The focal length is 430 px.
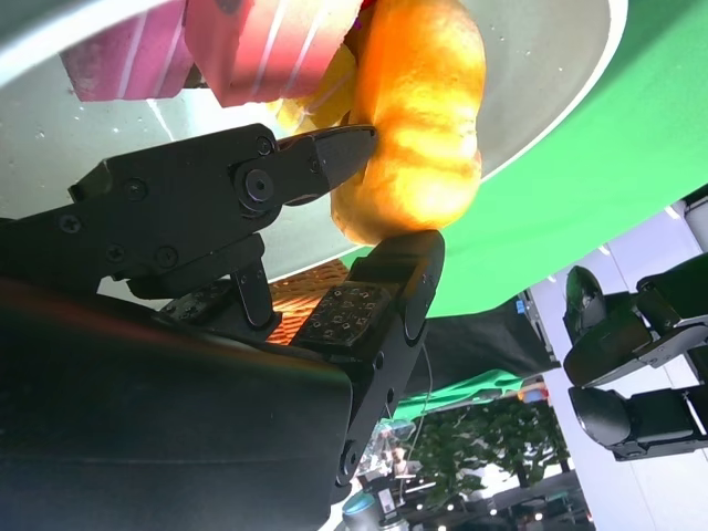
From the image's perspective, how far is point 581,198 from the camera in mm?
418

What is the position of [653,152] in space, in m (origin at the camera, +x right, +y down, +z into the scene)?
(0.255, -0.097, 0.369)

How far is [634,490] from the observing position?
2.140 meters

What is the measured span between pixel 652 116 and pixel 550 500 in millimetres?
5098

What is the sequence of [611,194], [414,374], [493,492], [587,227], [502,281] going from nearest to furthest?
[611,194] → [587,227] → [502,281] → [414,374] → [493,492]

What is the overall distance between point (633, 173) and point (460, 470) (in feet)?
14.369

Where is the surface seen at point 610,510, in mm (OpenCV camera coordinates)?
(1331, 1310, 2261)

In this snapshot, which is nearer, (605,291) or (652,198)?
(652,198)

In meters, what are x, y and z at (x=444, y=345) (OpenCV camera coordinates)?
(0.198, 0.191, 1.009)

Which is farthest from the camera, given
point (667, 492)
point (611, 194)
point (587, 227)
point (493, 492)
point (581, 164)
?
point (493, 492)

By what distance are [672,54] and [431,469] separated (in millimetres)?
4404

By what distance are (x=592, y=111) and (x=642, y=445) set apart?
215 mm

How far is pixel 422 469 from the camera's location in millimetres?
4077

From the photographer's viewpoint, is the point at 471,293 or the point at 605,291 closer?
the point at 471,293

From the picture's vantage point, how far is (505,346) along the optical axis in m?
1.052

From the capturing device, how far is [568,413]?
2506 millimetres

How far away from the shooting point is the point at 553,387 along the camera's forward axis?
260.1 cm

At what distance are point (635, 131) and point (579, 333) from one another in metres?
0.190

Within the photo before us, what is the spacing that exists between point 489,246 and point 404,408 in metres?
0.617

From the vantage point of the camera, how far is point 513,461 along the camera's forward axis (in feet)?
14.040

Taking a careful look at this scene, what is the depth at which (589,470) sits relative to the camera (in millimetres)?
2383

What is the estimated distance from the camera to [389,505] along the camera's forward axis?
1.085 meters
